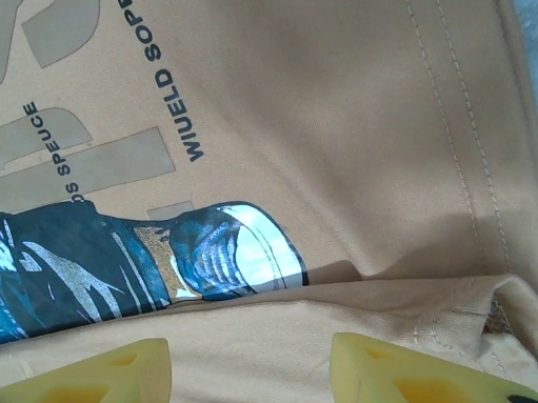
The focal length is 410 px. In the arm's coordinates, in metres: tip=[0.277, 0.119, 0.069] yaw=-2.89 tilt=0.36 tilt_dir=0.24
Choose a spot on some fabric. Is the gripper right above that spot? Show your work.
Fabric: at (339, 91)
Where the gripper would land: (307, 235)
Error right in the image ~ 0.008 m
Error up in the image ~ 0.050 m
Image right, in the arm's axes = (cos(yaw), sin(yaw)) = (cos(-2.89), sin(-2.89)) = (-0.969, -0.249)
Image up, in the arm's axes = (-sin(yaw), cos(yaw)) = (0.249, -0.969)
Move = error right * image right + error up * image up = 0.008 * (-0.969, -0.249) + 0.050 * (0.249, -0.969) = (0.005, -0.050) m
New position = tip + move = (0.277, 0.119) + (0.005, -0.050) = (0.282, 0.069) m
Distance to move = sqrt(0.005**2 + (-0.050)**2) = 0.050 m
Lined up (within 0.02 m)? 0.050 >= 0.02, so no
